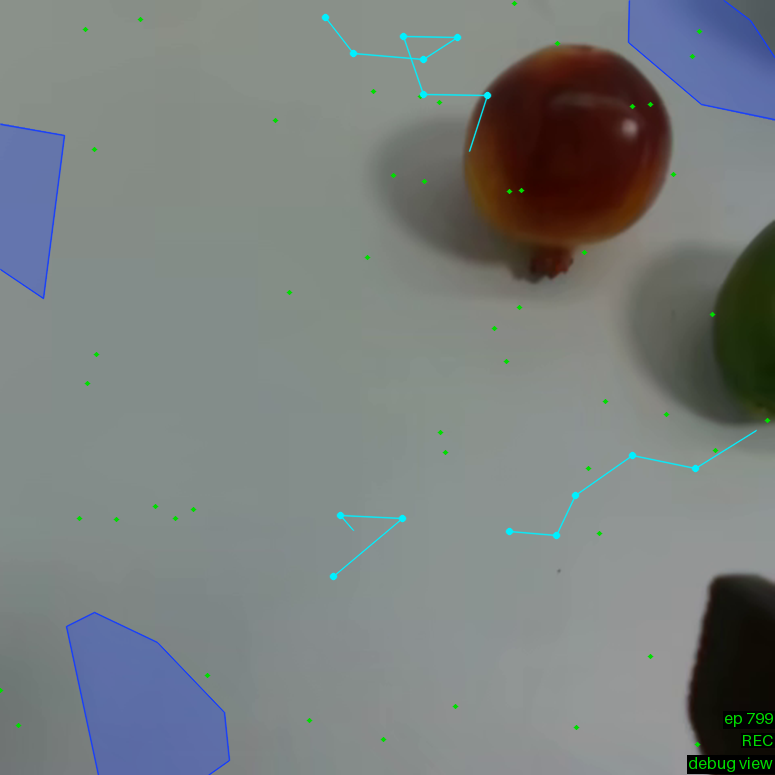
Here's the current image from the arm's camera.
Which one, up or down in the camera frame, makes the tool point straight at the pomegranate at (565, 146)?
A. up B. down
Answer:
A
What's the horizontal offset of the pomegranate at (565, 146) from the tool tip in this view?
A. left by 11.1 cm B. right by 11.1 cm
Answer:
B
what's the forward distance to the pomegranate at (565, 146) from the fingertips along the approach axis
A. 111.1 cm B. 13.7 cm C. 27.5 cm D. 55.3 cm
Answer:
C
